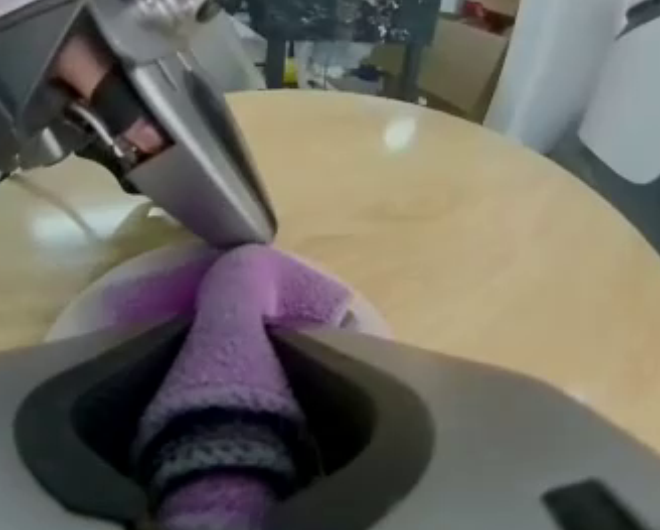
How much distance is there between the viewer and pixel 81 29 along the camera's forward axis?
48 mm

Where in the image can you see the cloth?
(230,327)

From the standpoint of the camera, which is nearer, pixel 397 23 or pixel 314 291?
pixel 314 291

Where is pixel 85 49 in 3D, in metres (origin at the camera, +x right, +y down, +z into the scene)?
(-0.072, -0.063, 0.055)

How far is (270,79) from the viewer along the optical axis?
64.0 cm

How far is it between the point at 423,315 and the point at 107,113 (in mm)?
175

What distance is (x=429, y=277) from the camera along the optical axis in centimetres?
18.9

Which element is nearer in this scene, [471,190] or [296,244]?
[296,244]

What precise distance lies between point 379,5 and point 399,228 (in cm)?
65.7

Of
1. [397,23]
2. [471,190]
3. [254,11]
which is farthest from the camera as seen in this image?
[397,23]

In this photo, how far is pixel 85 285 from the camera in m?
0.131

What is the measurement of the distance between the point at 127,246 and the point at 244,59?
0.626m

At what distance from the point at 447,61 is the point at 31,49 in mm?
1082

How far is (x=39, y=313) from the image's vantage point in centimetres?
11.5

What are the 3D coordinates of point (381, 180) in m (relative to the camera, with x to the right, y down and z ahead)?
(0.041, -0.063, 0.235)

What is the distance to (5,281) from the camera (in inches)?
4.46

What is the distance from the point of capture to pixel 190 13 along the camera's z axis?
0.084m

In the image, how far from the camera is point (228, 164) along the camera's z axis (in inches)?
4.61
